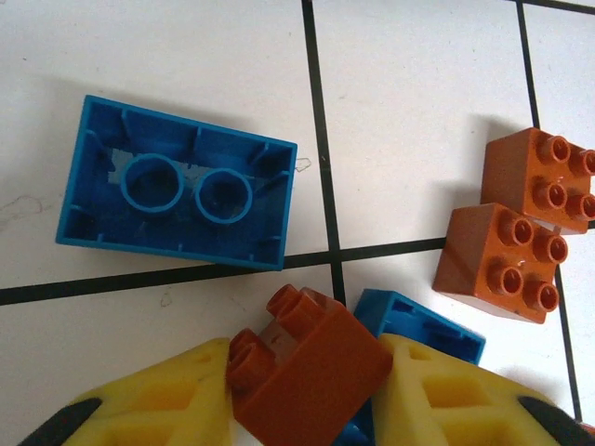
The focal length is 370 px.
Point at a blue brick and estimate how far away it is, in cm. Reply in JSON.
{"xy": [164, 185], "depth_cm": 9.1}
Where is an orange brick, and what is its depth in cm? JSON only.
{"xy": [537, 174], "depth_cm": 12.5}
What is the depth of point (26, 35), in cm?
9.4
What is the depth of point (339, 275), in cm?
11.8
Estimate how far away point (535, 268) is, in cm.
12.2
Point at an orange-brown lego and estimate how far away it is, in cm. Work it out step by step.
Position in the image: (302, 376)
Edge pixels: (247, 429), (350, 315)
Size in the image = √((350 − 247)² + (429 − 315)²) = 154 px
True size ≈ 2.9 cm
Depth = focal length × true size / size in the image = 370 × 2.9 / 154 = 7.0 cm
